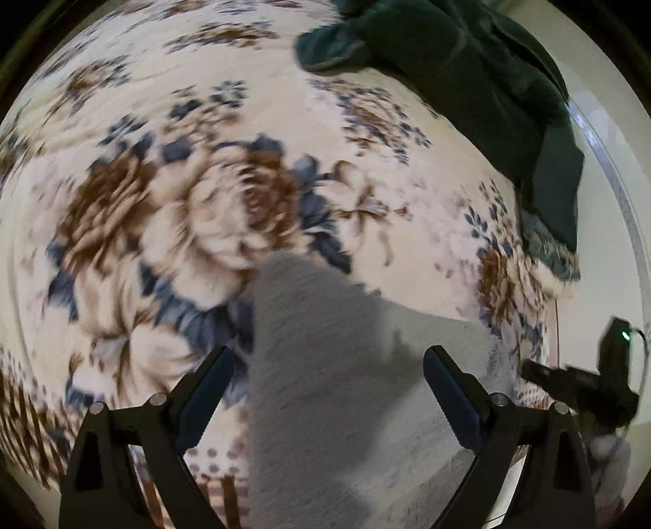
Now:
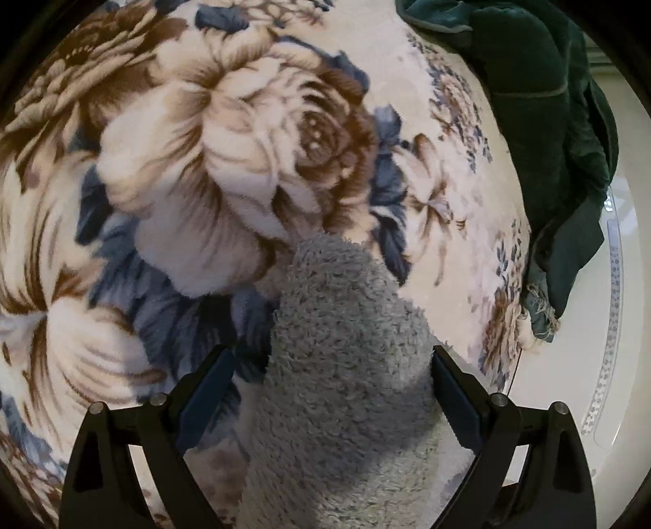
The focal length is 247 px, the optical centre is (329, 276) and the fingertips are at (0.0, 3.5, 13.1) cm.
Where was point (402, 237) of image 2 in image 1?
[336, 240]
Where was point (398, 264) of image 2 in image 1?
[339, 259]
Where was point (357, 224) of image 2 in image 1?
[296, 244]
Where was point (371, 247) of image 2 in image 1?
[311, 255]
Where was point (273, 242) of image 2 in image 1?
[245, 270]
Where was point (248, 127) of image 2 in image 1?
[214, 214]
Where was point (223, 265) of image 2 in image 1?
[220, 289]
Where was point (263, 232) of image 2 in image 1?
[237, 267]
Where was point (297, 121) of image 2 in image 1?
[240, 199]
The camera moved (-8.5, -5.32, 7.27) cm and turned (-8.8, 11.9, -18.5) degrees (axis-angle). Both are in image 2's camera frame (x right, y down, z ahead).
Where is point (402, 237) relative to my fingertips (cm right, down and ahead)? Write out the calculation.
Match in image 1: (336, 240)
Lens distortion: small
Corrected for the turn = (336, 240) rotated by (8.8, -11.9, 18.5) degrees = (302, 196)
Disparity in x = 302 - 402 = -100 px
Pixels from centre = 302 - 329 = -27 px
Depth = (focal length * move right - pixels from centre * move ahead) / disparity = (247 * (-8.5) - (-27) * 7.27) / (-100) = (-2099.5 - (-196.29)) / (-100) = -1903.21 / (-100) = 19.0 cm
Right of the camera ~ 5.9 cm
Down from the camera ~ -3.1 cm
From the fingertips = (right, down, depth) - fingertips = (5.9, -3.1, 19.0) - (0.0, 3.5, 13.1) = (5.9, -6.6, 5.9) cm
Would the fingertips close on that exact spot? no
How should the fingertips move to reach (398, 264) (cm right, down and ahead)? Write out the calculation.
Match in image 1: (339, 259)
Lens distortion: small
Corrected for the turn = (339, 259) rotated by (8.8, -11.9, 18.5) degrees = (299, 216)
Disparity in x = 299 - 398 = -99 px
Pixels from centre = 299 - 329 = -30 px
Depth = (focal length * move right - pixels from centre * move ahead) / disparity = (247 * (-8.5) - (-30) * 7.27) / (-99) = (-2099.5 - (-218.1)) / (-99) = -1881.4 / (-99) = 19.0 cm
Right of the camera ~ 5.5 cm
Down from the camera ~ -0.9 cm
From the fingertips = (right, down, depth) - fingertips = (5.5, -0.9, 19.0) - (0.0, 3.5, 13.1) = (5.5, -4.4, 5.9) cm
Would the fingertips close on that exact spot? no
